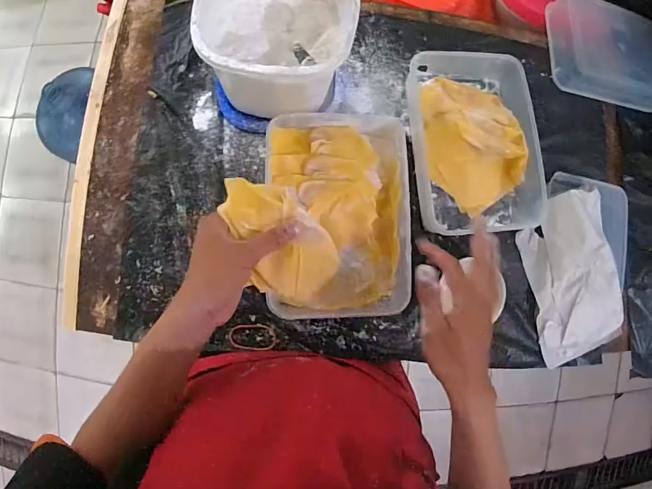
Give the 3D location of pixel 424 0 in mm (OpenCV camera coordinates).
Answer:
(171, -416, 697)

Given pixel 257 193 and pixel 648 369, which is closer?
pixel 257 193

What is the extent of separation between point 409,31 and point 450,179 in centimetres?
22.9

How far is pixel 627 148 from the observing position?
621 millimetres

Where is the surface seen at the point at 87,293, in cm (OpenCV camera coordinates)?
(-32.0, 7.0, 55.8)

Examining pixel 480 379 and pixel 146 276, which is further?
pixel 146 276

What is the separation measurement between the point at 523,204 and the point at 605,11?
36.2 cm

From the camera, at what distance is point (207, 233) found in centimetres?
40.9

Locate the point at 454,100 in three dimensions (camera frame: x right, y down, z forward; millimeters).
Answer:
(177, -196, 591)

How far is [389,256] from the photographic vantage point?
22.95 inches

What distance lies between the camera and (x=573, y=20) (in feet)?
1.896

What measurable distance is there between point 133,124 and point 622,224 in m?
0.751

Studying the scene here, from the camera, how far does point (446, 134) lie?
58.5 cm

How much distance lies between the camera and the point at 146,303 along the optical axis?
1.831 ft

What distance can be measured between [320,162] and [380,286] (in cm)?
17.4

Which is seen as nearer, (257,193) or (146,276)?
(257,193)

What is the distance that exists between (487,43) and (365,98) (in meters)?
0.232

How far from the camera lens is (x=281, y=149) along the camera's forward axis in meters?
0.547

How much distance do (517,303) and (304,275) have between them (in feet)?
1.078

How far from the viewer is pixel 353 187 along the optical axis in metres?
0.534

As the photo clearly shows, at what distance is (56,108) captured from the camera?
39.28 inches
